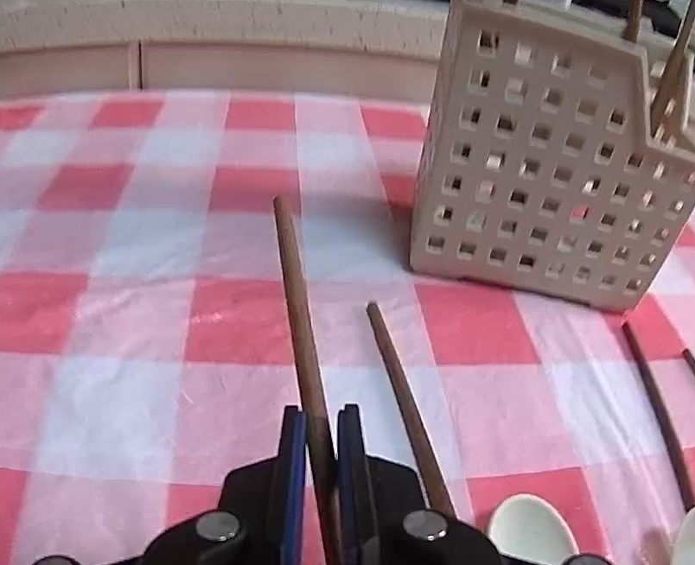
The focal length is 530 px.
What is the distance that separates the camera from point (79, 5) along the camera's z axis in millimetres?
358

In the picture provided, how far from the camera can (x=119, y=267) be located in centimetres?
26.1

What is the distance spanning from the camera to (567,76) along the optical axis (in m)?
0.204

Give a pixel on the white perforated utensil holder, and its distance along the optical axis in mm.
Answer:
(548,174), 238 mm

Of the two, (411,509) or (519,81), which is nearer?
(411,509)

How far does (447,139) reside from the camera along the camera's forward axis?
0.770ft

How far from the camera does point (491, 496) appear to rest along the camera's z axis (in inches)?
7.55

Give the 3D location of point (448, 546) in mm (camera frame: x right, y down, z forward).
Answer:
(16, 40, 74)

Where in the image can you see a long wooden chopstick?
[296, 294]

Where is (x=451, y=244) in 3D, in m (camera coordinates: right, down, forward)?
(0.054, -0.020, 0.271)

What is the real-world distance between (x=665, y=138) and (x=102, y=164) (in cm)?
36.2

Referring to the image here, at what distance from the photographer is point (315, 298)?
0.862 ft

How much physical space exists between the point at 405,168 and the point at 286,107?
0.128 m

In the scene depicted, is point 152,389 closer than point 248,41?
Yes

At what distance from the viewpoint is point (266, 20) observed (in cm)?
39.4

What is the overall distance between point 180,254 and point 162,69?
24.3 cm

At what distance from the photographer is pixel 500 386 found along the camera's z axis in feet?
0.771

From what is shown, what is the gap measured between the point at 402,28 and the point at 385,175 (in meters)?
0.148

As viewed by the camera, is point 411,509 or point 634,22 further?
point 634,22
